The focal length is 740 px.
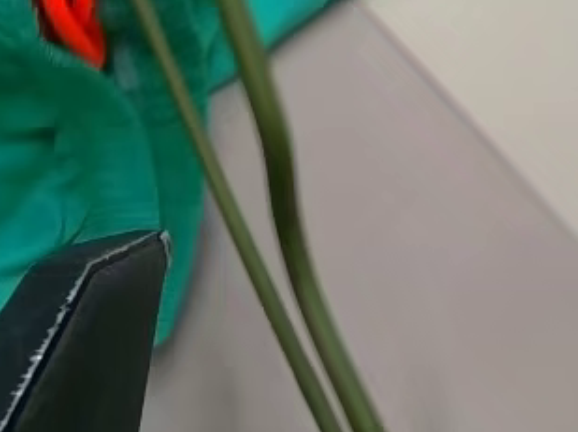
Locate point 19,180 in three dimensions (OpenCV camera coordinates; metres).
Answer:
(-0.093, -0.013, 0.264)

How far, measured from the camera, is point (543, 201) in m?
0.364

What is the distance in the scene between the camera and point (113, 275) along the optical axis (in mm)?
81

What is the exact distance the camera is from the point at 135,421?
0.090 meters

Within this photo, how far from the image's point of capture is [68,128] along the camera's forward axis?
0.258 metres

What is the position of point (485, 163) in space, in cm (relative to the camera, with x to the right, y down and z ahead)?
(10.0, -2.7, 36.8)

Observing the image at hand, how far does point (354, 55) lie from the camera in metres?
0.385

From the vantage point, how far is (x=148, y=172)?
0.832 ft

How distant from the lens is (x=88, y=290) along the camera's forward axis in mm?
75

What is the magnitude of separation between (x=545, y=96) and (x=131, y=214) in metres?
0.258

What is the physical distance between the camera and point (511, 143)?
381mm

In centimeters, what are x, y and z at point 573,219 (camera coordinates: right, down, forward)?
(14.3, 0.1, 36.3)

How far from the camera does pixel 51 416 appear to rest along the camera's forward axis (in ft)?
0.212
